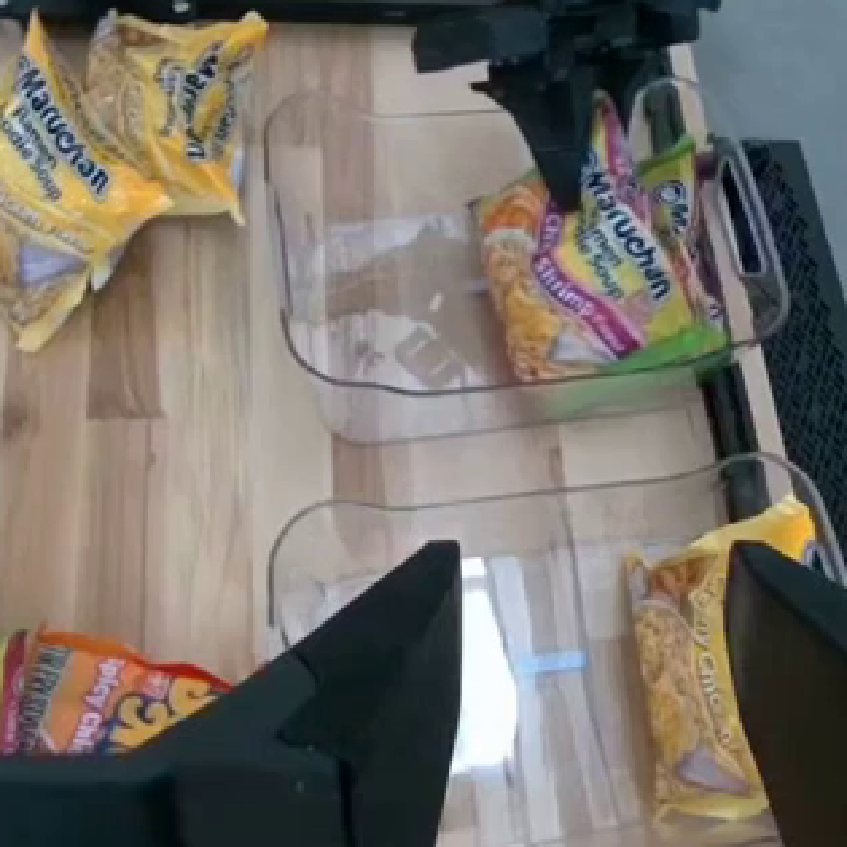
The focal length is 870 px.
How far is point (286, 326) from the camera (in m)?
0.508
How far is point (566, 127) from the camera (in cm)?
43.8
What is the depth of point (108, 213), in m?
0.451
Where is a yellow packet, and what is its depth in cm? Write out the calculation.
Pixel: (165, 73)
Edges: (91, 98), (240, 117)
Span in pixels = √((240 − 91)² + (117 − 98)²) = 150 px
Physical span ≈ 8.3 cm
Depth = focal length × physical span ÷ span in pixels = 870 × 8.3 ÷ 150 = 48.1 cm
